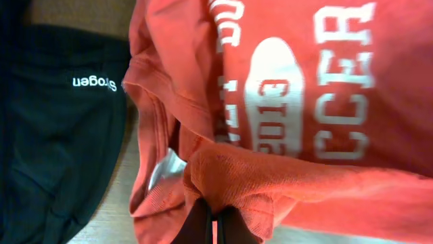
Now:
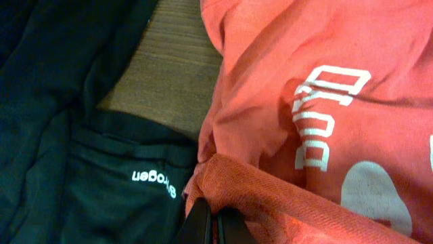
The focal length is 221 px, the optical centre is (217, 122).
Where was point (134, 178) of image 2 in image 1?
[75, 84]
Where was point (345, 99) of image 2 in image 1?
out of view
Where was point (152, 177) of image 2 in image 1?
[93, 81]
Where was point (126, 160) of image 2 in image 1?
[63, 70]
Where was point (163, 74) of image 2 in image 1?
out of view
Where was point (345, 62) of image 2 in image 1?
out of view
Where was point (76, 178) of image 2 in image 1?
[15, 95]
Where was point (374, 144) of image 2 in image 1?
[277, 19]
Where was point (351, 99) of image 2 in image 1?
out of view
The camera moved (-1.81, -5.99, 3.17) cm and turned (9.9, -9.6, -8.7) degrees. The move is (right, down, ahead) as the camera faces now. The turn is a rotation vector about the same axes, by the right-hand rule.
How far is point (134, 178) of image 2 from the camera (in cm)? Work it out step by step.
In image 1: (75, 84)
Lens distortion: small
Corrected for the turn = (75, 84) rotated by (-9.9, 9.6, 8.7) degrees = (128, 108)
Disparity in y = 108 - 178 = -70 px
Pixels from centre = 108 - 122 = -14 px
Depth = (focal length · move down - pixels from centre · move ahead) / disparity = (221 · (-5.99) - (-14) · 3.17) / (-70) = (-1323.79 - (-44.38)) / (-70) = -1279.41 / (-70) = 18.3 cm
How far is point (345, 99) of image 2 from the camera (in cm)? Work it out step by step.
In image 1: out of view, so can't triangulate
Depth by eye ≈ 15.7 cm
